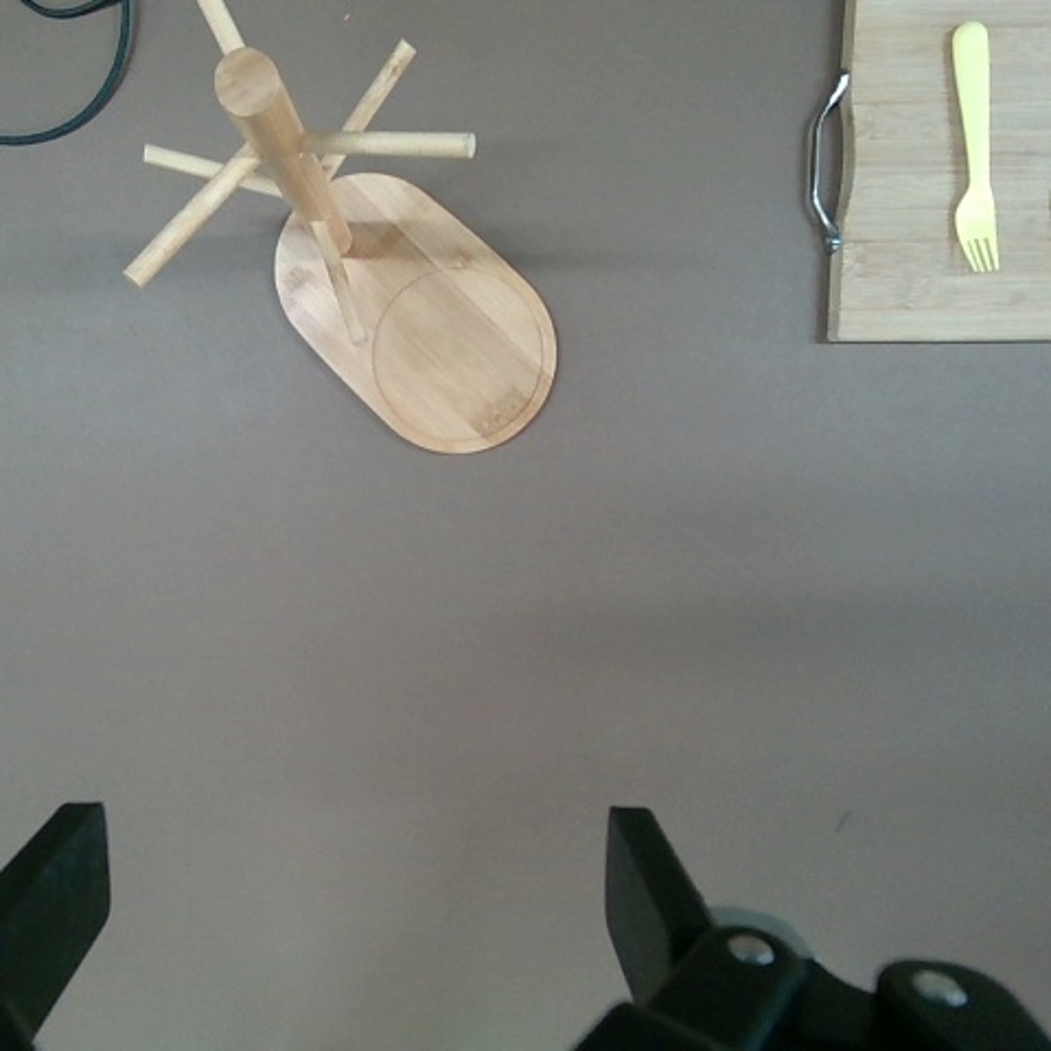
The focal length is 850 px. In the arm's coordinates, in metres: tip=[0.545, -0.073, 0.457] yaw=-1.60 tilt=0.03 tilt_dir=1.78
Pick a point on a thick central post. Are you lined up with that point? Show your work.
Thick central post: at (250, 86)
Spot straight below the gripper: (412, 560)
Gap right in the image ≈ -0.049 m
Gap up in the image ≈ 0.214 m
Image right, in the arm's axes = (cos(yaw), sin(yaw)) = (cos(-1.60), sin(-1.60)) = (-0.029, -1.000)
Image up, in the arm's axes = (-sin(yaw), cos(yaw)) = (1.000, -0.029)
Move = gap right * image right + gap up * image up = -0.049 * (-0.029, -1.000) + 0.214 * (1.000, -0.029) = (0.215, 0.043) m
Goal = tip + move = (0.545, -0.073) + (0.215, 0.043) = (0.760, -0.030) m
Distance to move = sqrt(0.215^2 + 0.043^2) = 0.219 m
Lined up (within 0.02 m)? 0.219 >= 0.02, so no
